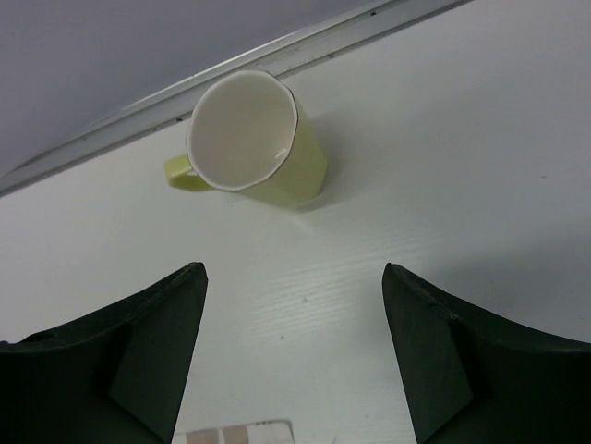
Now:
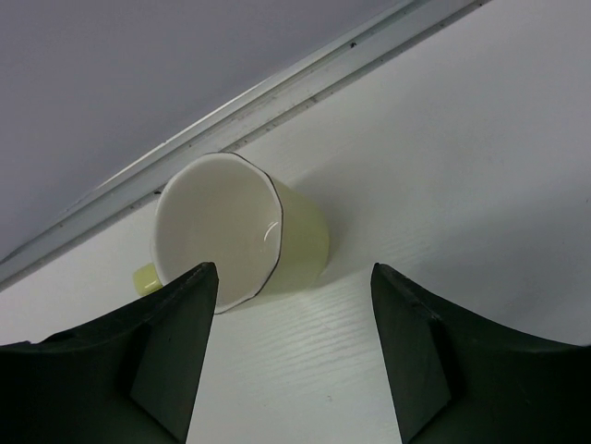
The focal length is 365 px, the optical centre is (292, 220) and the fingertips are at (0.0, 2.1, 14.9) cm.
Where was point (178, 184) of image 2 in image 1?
[215, 93]
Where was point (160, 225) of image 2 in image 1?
[195, 126]
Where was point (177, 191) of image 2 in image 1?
[213, 99]
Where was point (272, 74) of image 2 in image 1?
[302, 27]
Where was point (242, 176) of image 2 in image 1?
[270, 96]
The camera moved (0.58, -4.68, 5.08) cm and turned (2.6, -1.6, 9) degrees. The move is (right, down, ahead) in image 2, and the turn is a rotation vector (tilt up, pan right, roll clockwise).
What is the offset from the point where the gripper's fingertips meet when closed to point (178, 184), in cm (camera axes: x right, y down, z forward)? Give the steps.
In image 1: (215, 93)
Lens distortion: small
Without the rotation = (215, 93) rotated by (-2.6, 1.6, -9) degrees = (209, 124)
Disparity in y = 124 - 184 = -60 px
Pixels from centre = 124 - 220 = -96 px
Depth = (focal length * move down - pixels from centre * move ahead) / disparity = (365 * (-4.68) - (-96) * 5.08) / (-60) = (-1708.2 - (-487.68)) / (-60) = -1220.52 / (-60) = 20.3 cm
Right of the camera = (x - centre x) * depth / focal length = (178 - 292) * 20.3 / 365 = -6.3 cm
Down from the camera = (y - centre y) * depth / focal length = (184 - 220) * 20.3 / 365 = -2.0 cm
From the fingertips = (right, down, depth) - fingertips = (-6.3, -2.0, 20.3) - (0.0, 2.1, 14.9) = (-6.3, -4.1, 5.4) cm
Would the fingertips close on that exact spot? no
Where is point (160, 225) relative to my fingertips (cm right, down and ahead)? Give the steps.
In image 1: (195, 126)
Lens distortion: small
Without the rotation = (195, 126) rotated by (-2.6, 1.6, -9) degrees = (195, 159)
Disparity in y = 159 - 225 = -66 px
Pixels from centre = 159 - 220 = -61 px
Depth = (focal length * move down - pixels from centre * move ahead) / disparity = (365 * (-4.68) - (-61) * 5.08) / (-66) = (-1708.2 - (-309.88)) / (-66) = -1398.32 / (-66) = 21.2 cm
Right of the camera = (x - centre x) * depth / focal length = (160 - 292) * 21.2 / 365 = -7.7 cm
Down from the camera = (y - centre y) * depth / focal length = (225 - 220) * 21.2 / 365 = 0.3 cm
From the fingertips = (right, down, depth) - fingertips = (-7.7, 0.3, 21.2) - (0.0, 2.1, 14.9) = (-7.7, -1.8, 6.3) cm
Would the fingertips close on that exact spot? no
